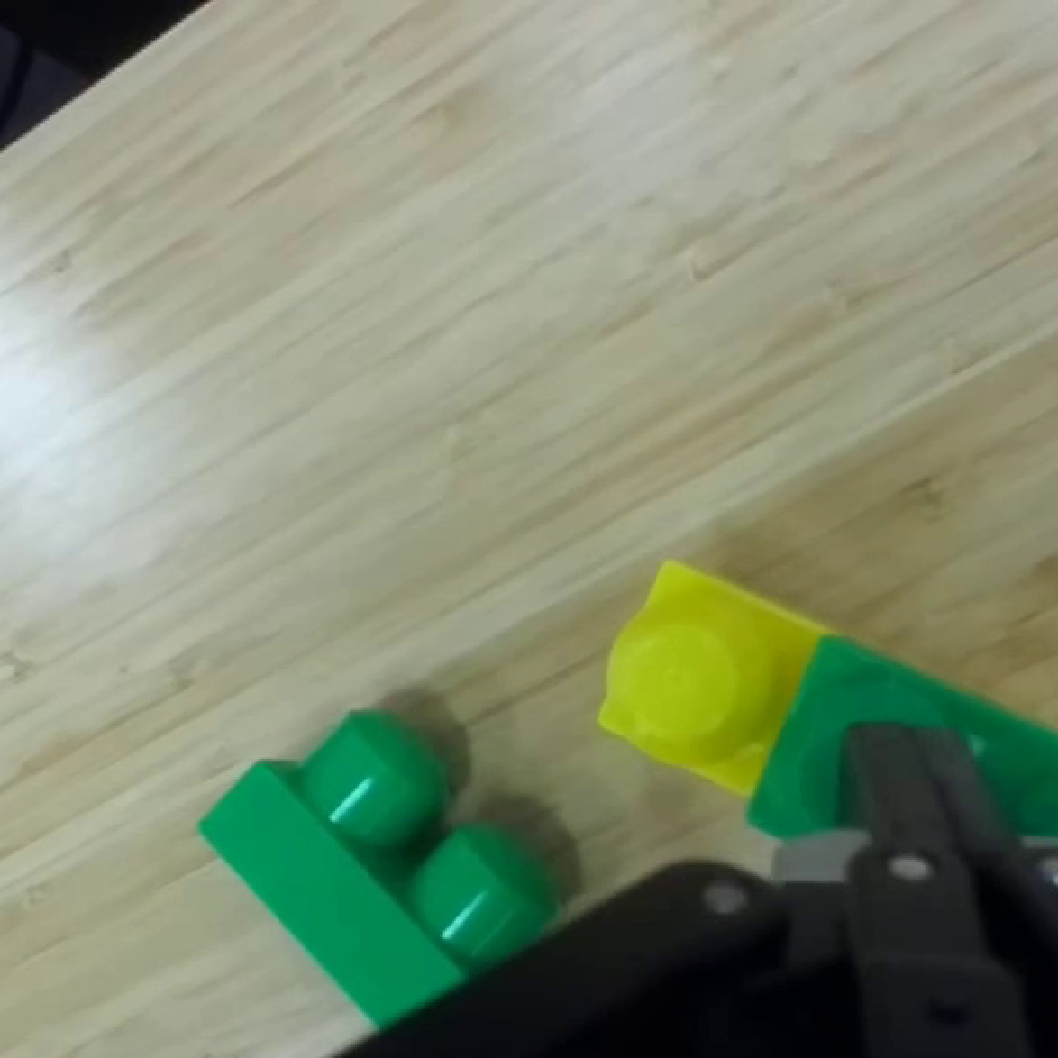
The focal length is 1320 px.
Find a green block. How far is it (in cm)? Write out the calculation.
Location: (408, 903)
Edges: (297, 939), (445, 804)
Apparent span = sqrt((445 - 297)^2 + (939 - 804)^2) = 200 px
Physical span ≈ 3.7 cm
Distance = focal length * physical span / apparent span = 1320 * 3.7 / 200 = 24.4 cm
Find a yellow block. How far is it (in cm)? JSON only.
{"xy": [712, 646], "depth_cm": 20.8}
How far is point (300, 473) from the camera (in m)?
0.28
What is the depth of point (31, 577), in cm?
29.8
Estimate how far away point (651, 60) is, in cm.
26.3
